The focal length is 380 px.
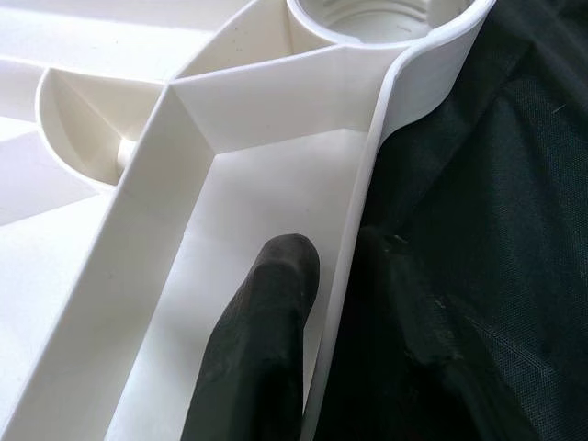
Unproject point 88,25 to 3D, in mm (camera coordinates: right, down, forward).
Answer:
(-104, -97, 178)

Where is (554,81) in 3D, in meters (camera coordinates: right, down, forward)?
(0.096, -0.053, 0.136)

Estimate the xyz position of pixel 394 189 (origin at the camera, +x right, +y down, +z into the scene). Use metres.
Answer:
(0.032, -0.011, 0.124)

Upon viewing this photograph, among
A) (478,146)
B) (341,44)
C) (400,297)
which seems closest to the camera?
(400,297)

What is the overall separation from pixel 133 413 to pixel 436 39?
133mm

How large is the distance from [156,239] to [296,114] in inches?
2.42

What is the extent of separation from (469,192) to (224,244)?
0.082m

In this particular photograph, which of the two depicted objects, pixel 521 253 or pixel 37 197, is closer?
pixel 521 253

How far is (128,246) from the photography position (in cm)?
10.5

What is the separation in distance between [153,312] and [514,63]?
0.523 feet

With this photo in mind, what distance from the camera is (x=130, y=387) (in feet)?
0.359

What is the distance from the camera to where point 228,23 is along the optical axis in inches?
4.98

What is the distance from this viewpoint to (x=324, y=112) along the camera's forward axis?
0.403 ft

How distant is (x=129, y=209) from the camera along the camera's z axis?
0.343 feet

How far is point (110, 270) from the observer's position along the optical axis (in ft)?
0.328

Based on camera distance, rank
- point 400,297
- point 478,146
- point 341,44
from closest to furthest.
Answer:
1. point 400,297
2. point 341,44
3. point 478,146

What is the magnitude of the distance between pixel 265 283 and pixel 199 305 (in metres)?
0.056

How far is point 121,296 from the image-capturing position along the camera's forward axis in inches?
4.14

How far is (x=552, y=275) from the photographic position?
105 millimetres

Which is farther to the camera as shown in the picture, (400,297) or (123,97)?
(123,97)

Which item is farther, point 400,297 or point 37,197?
point 37,197

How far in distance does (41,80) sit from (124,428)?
119 millimetres

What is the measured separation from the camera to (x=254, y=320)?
0.061 m
